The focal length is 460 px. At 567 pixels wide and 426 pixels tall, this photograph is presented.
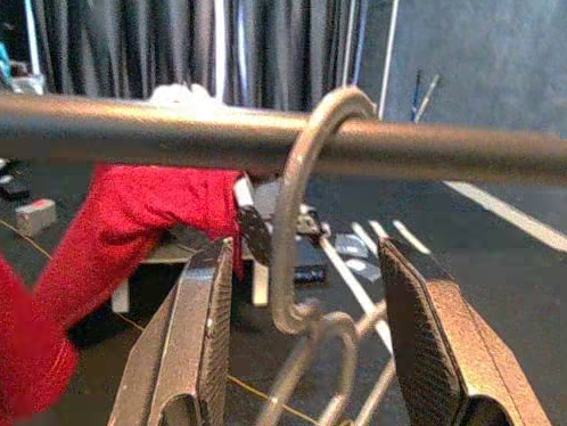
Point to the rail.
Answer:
[474,154]

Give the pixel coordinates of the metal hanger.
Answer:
(285,229)

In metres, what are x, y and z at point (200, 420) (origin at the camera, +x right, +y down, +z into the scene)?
(-0.012, 0.030, 0.069)

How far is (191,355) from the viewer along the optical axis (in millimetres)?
73

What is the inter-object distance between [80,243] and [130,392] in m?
1.196

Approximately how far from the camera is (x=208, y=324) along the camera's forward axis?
0.078 m

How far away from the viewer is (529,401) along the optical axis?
0.221 ft

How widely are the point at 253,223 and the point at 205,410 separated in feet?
3.445

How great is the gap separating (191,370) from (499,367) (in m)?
0.046

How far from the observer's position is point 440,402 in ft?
0.243

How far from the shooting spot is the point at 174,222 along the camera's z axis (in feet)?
3.843

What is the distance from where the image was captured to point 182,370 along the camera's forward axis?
2.78 inches

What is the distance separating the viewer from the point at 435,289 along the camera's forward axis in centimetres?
8.4

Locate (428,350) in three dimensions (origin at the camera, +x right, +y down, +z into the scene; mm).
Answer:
(24, 23, 78)

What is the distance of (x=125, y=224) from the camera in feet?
3.744

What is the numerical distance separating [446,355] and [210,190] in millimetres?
1177
